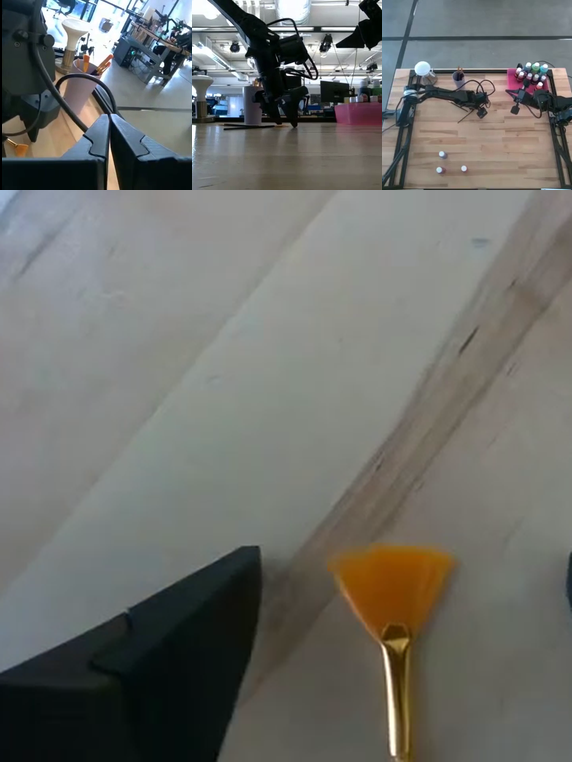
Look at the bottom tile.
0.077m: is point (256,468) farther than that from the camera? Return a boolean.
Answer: true
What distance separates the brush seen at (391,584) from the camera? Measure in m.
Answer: 0.106m
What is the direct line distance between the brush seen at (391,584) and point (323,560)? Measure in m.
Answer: 0.015m
